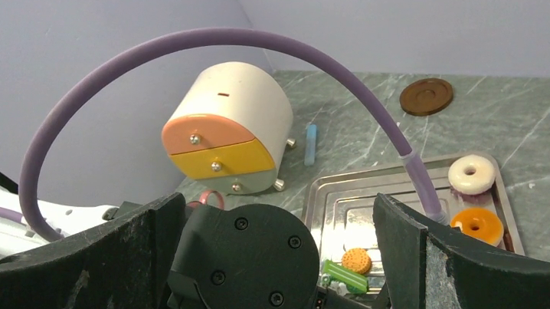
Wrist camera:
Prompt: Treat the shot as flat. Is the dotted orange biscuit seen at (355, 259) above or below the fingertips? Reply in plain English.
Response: The dotted orange biscuit seen at (355, 259) appears below the fingertips in the shot.

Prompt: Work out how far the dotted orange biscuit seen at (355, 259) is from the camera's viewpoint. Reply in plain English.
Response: I'd say 54.7 cm.

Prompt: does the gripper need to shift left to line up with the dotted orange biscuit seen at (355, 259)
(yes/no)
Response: no

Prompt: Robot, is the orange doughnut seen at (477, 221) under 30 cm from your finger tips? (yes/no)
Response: no

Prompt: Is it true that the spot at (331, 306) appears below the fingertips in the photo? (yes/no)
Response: Yes.

